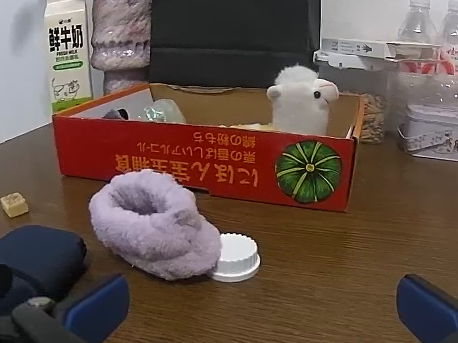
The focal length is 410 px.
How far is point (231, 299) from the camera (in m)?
0.251
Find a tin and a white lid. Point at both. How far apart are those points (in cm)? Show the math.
Tin: pixel (443, 131), depth: about 50.8 cm
White lid: pixel (236, 258), depth: about 26.6 cm
Gap in the image plane: about 28.1 cm
Depth gap = 50.8 - 26.6 = 24.2 cm
Distance = sqrt(gap in the image plane^2 + depth gap^2) = sqrt(28.1^2 + 24.2^2) = 37.1 cm
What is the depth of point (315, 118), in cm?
38.1
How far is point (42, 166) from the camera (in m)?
0.463
